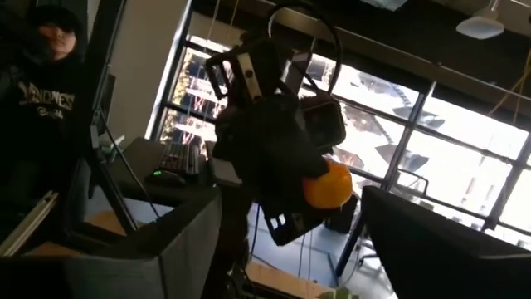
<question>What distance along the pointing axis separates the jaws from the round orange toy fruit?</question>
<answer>1.8 inches</answer>
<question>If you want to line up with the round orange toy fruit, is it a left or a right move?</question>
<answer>right</answer>
